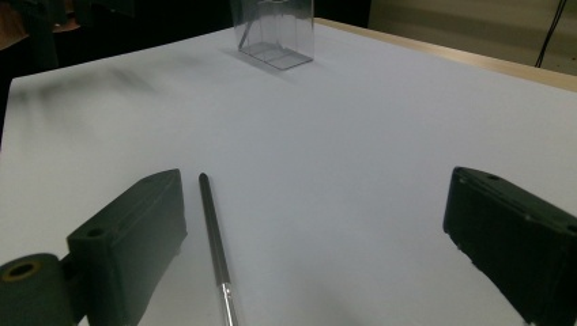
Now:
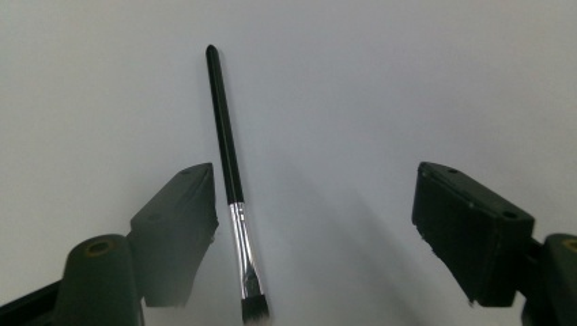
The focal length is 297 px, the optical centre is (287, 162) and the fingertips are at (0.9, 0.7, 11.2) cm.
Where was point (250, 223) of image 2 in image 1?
[236, 302]
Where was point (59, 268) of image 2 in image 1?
out of view
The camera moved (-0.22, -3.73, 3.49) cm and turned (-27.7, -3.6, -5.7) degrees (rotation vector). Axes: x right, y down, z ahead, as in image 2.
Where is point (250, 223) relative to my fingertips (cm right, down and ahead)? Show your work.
In image 1: (236, 302)
Lens distortion: small
With the camera's turn undone = (236, 302) rotated by (27.7, 3.6, 5.7) degrees = (254, 145)
Disparity in y = 145 - 223 = -78 px
Pixels from centre = 145 - 162 = -17 px
Depth = (focal length * move down - pixels from centre * move ahead) / disparity = (297 * (-3.73) - (-17) * 3.49) / (-78) = (-1107.81 - (-59.33)) / (-78) = -1048.48 / (-78) = 13.4 cm
Right of the camera = (x - centre x) * depth / focal length = (250 - 287) * 13.4 / 297 = -1.7 cm
Down from the camera = (y - centre y) * depth / focal length = (223 - 162) * 13.4 / 297 = 2.8 cm
Offset = (right, down, depth) - fingertips = (-1.7, 2.8, 13.4) - (0.9, 0.7, 11.2) = (-2.6, 2.1, 2.2) cm
If I closed now, would that point be between the fingertips? no
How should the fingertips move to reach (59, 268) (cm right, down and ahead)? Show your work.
In image 1: out of view, so can't triangulate
Depth ~ 13.7 cm
Right of the camera ~ -10.7 cm
Down from the camera ~ 4.9 cm
Offset = (right, down, depth) - fingertips = (-10.7, 4.9, 13.7) - (0.9, 0.7, 11.2) = (-11.6, 4.2, 2.5) cm
If I closed now, would that point be between the fingertips? no
